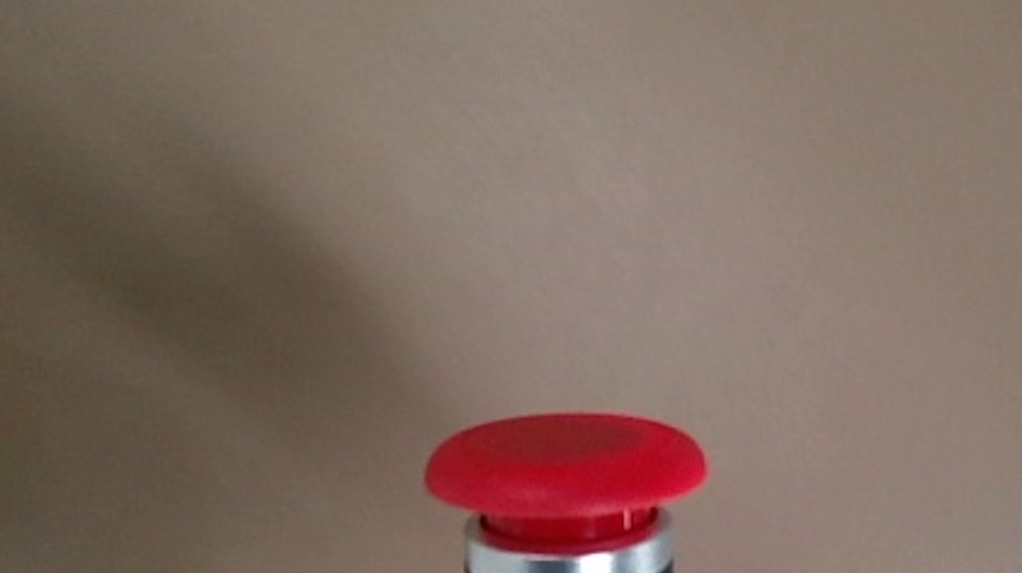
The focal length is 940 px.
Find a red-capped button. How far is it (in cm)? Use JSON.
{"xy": [544, 477], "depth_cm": 12.6}
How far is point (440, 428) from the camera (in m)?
0.412
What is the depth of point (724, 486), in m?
0.446
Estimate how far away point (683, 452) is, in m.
0.138
